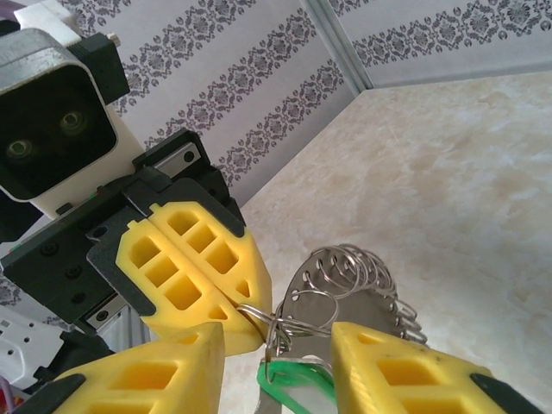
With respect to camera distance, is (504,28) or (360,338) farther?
(504,28)

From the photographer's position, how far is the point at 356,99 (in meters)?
0.813

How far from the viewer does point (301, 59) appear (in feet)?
2.623

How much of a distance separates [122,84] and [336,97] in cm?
79.4

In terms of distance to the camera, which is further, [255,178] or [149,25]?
[255,178]

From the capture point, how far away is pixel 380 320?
0.454ft

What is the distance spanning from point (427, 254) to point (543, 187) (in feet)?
0.434

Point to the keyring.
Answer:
(360,275)

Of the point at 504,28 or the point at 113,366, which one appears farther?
the point at 504,28

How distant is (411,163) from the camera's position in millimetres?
504

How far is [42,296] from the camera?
137 mm

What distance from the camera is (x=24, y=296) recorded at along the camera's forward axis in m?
0.677

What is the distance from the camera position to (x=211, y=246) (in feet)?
0.428

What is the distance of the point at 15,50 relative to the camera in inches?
3.99

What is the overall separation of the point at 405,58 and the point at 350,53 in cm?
15.6

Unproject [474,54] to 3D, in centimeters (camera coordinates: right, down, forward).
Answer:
(34.3, -26.9, 57.9)

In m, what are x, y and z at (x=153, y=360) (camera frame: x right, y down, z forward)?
(-0.026, 0.031, 0.071)

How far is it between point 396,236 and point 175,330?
356 mm
